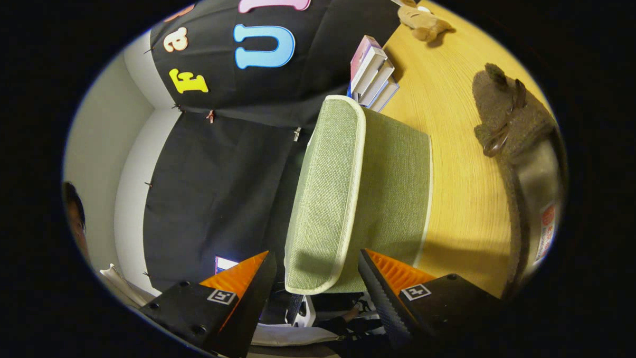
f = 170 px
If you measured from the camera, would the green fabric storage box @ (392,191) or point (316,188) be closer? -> point (316,188)
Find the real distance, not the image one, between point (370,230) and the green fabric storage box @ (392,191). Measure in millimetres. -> 56
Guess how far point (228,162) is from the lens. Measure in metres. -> 1.127
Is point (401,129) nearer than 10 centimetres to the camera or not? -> no
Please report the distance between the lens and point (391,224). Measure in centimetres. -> 17.6
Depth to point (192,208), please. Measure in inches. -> 39.3
